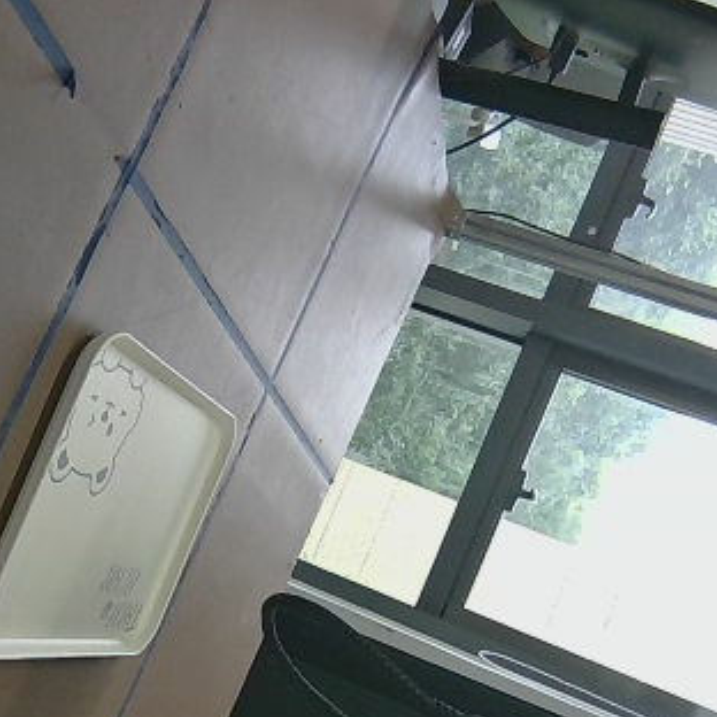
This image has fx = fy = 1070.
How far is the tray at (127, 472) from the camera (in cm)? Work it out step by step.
Actual size ≈ 22.2 cm
Opposite edges: (47, 656), (170, 369)
Apparent size = √((170 - 47)² + (656 - 369)²) = 312 px
Distance from the camera = focal length × actual size / apparent size = 1070 × 22.2 / 312 = 76.1 cm
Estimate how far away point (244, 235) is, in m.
0.813
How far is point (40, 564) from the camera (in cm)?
69.7
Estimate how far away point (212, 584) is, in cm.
107.1
